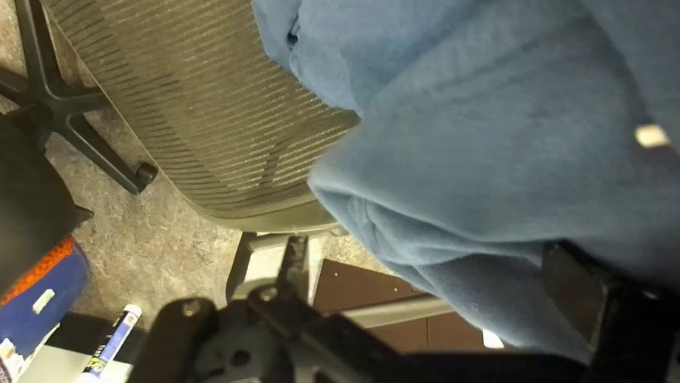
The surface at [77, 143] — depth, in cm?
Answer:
114
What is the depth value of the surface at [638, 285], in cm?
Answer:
12
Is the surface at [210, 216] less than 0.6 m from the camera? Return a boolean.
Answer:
false
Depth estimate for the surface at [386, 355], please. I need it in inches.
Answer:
3
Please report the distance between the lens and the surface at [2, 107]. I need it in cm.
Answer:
115
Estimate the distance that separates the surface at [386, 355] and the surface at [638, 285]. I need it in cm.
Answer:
8
